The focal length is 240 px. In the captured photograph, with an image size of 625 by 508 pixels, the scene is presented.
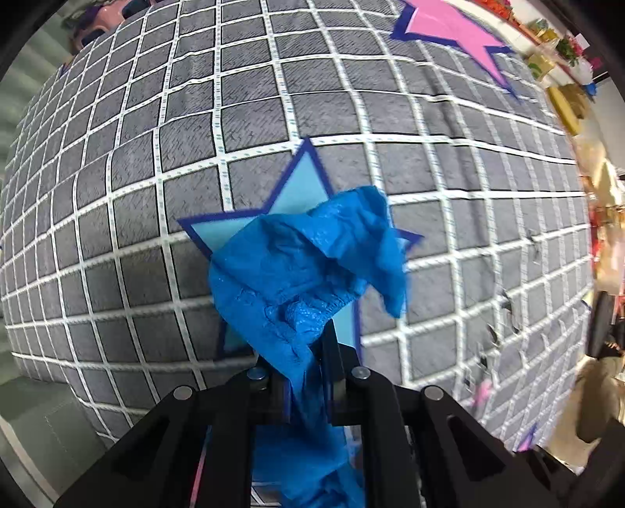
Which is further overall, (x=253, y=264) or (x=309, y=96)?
(x=309, y=96)

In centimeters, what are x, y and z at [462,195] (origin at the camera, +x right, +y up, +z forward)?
(10.2, 4.6, 12.9)

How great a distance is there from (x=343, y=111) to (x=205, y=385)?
0.190 metres

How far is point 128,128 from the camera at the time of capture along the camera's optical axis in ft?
0.382

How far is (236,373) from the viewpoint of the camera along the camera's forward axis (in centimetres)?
12.8

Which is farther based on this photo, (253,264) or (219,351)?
(219,351)

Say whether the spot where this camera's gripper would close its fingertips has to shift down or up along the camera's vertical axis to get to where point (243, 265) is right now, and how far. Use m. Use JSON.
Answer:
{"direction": "up", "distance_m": 0.035}

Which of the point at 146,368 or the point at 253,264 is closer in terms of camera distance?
the point at 253,264

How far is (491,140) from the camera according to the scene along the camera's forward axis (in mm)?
128

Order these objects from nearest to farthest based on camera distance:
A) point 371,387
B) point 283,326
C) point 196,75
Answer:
point 371,387 → point 283,326 → point 196,75

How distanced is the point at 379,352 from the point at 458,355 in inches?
2.45

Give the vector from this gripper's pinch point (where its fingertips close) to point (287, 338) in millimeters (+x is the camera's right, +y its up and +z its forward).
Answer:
(-7, 8, -44)

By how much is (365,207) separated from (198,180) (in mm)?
95

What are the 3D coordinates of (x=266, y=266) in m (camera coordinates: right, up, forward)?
(-0.014, 0.000, 0.084)

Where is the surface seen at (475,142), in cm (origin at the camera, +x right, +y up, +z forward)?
(12.6, 9.2, 12.8)

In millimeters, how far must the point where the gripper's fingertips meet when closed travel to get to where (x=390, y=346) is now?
51

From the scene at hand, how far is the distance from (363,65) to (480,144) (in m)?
0.104

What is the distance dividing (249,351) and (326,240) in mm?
85

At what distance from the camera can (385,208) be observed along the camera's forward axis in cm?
8.8

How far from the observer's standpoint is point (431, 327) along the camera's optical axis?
0.131 meters

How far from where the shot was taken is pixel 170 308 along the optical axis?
4.89 inches

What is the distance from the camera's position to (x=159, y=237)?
0.122 metres

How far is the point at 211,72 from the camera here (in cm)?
11.8

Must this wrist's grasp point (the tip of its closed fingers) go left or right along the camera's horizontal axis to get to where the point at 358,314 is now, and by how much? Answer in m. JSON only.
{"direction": "right", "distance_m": 0.029}

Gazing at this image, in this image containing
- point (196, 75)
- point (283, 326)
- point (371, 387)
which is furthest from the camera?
point (196, 75)

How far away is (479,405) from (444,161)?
0.628 feet

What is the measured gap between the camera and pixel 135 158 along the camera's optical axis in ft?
0.384
